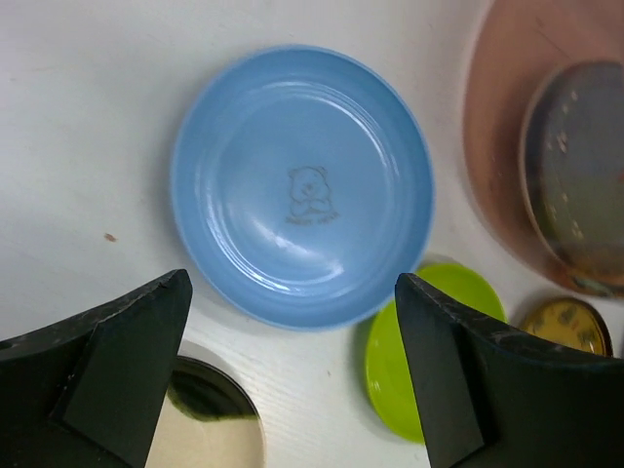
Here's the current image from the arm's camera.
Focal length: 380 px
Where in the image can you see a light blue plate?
[302, 185]

